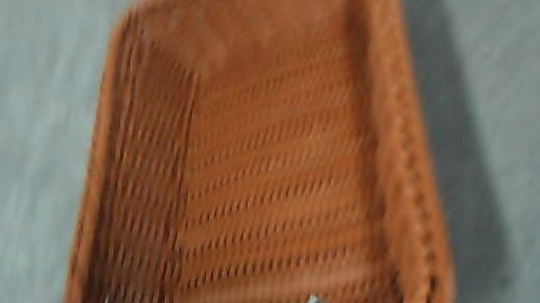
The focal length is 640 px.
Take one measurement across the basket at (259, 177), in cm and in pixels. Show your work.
True size ≈ 18.2 cm
Edges: (82, 198), (425, 132)
Apparent size = sqrt((425 - 82)^2 + (198 - 132)^2) = 349 px
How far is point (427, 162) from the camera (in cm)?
28.2
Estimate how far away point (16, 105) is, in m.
0.547
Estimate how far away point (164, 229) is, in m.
0.374
